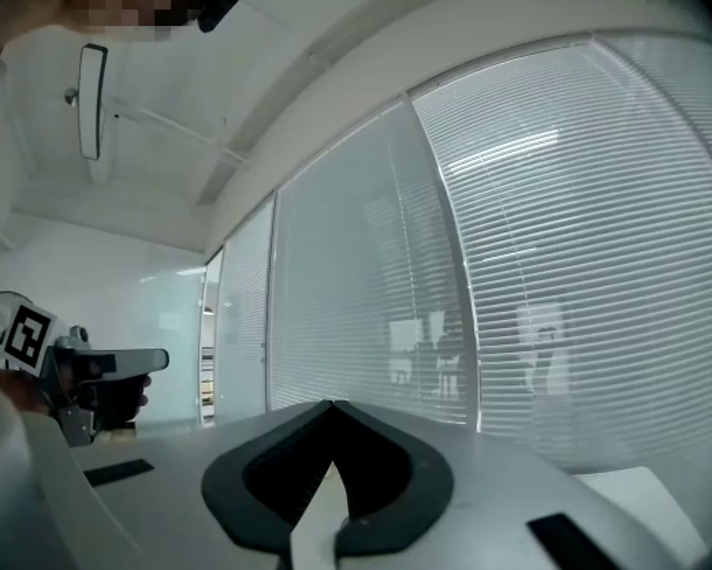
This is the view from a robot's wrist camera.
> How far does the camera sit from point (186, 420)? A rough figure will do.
6 ft.
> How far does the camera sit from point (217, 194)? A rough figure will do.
9 ft.
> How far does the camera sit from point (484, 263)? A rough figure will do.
2 ft.
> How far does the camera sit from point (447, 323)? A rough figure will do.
2 ft.
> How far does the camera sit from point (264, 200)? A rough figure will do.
5 ft.
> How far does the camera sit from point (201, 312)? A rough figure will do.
8 ft.
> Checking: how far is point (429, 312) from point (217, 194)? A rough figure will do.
12 ft.
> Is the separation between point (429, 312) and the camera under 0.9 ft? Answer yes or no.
No.
